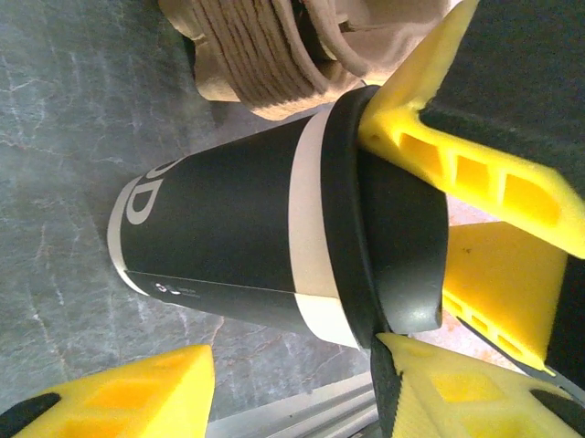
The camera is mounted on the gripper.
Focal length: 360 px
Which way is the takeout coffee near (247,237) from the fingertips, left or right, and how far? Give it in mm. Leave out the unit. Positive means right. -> -13
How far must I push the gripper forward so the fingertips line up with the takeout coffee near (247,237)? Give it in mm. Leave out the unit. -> 21
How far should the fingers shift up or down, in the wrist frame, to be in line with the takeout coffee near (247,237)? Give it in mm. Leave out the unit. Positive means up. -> +23
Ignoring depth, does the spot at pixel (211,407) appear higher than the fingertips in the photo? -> no
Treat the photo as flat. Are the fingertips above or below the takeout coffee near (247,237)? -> below
